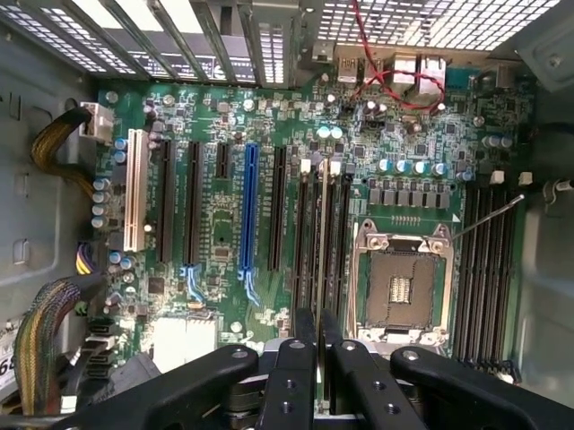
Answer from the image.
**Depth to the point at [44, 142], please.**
7.4 in

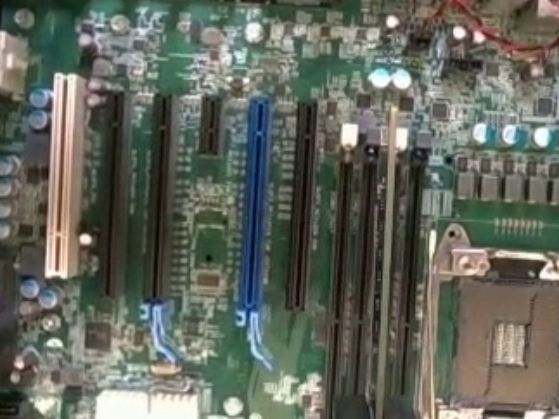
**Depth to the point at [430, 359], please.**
11.6 in

